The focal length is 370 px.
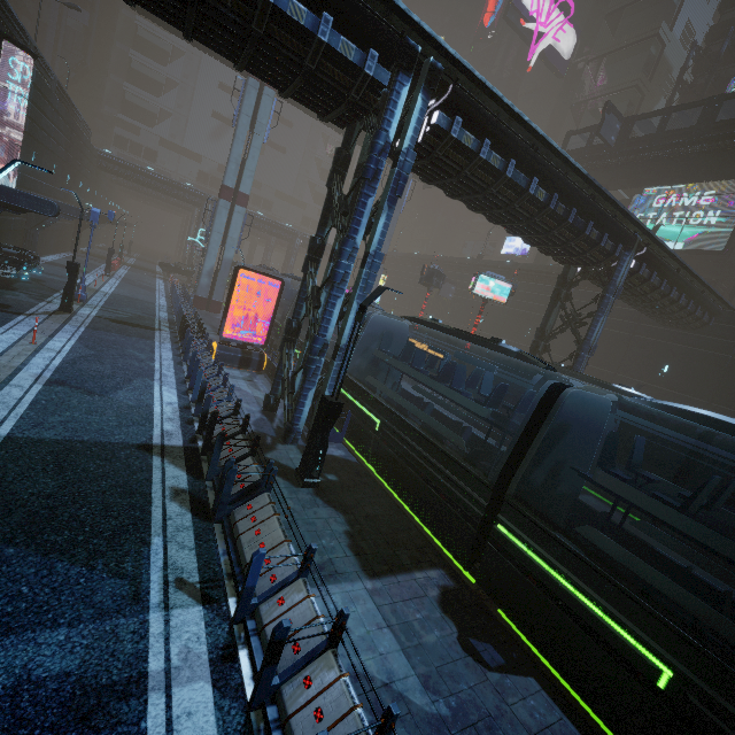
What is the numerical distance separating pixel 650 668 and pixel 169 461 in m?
9.94

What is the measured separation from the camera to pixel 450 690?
18.4 feet

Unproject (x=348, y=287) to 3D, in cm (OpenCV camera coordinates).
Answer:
(-207, -871, 4012)

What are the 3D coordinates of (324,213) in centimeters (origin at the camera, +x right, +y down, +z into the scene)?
(-149, -534, 1270)

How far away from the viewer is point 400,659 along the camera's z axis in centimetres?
585

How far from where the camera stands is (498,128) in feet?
38.3

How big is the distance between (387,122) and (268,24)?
351cm

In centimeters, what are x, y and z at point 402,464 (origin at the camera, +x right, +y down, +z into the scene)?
(103, 286, 1082)

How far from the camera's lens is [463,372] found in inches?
416

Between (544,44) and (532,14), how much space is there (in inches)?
168

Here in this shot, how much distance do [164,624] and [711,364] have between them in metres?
32.0

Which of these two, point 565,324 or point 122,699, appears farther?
point 565,324

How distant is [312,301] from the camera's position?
12.0 m

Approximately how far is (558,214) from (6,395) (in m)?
18.9

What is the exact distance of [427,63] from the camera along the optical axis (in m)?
10.3

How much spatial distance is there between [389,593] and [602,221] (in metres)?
16.6

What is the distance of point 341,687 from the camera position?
444cm

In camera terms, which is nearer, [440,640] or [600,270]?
[440,640]

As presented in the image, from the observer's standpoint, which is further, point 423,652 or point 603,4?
point 603,4

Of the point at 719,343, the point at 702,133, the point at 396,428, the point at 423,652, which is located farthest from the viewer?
the point at 702,133

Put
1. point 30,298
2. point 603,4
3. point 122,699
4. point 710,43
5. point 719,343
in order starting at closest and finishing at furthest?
point 122,699
point 30,298
point 719,343
point 710,43
point 603,4

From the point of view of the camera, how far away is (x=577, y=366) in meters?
18.4

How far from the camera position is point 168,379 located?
14023 millimetres
